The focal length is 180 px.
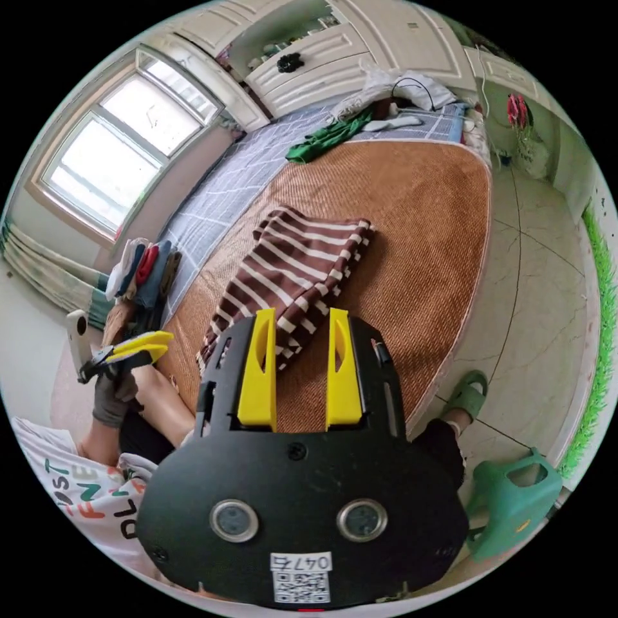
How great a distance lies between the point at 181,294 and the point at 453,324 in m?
0.810

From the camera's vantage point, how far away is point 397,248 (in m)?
0.266

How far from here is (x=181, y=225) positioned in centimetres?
107.7

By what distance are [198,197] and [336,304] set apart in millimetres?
1682

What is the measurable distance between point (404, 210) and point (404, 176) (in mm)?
125

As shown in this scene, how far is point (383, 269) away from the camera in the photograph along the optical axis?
0.265m

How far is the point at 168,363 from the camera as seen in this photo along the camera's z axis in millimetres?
486

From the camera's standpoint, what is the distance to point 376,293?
258 mm

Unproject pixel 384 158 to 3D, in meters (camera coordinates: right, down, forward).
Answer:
(0.195, -0.420, 0.355)

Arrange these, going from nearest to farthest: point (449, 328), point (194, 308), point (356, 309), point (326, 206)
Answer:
point (449, 328)
point (356, 309)
point (326, 206)
point (194, 308)

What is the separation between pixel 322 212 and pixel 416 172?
0.812ft

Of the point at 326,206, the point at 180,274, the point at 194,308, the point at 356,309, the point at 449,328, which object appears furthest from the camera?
the point at 180,274

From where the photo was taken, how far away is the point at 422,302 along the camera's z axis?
22.1cm

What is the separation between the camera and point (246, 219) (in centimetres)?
55.6

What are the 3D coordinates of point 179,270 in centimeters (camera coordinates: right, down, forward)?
(-63.4, -21.7, 71.8)

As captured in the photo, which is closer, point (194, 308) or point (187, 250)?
point (194, 308)

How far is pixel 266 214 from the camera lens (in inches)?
19.52

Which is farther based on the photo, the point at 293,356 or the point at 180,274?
the point at 180,274

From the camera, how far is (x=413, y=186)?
28.9 centimetres

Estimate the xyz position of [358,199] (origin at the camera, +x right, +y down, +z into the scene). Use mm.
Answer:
(102, -256, 345)

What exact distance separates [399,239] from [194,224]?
3.748 ft

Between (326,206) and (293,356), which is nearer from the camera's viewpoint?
(293,356)

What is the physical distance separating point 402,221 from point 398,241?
50 millimetres
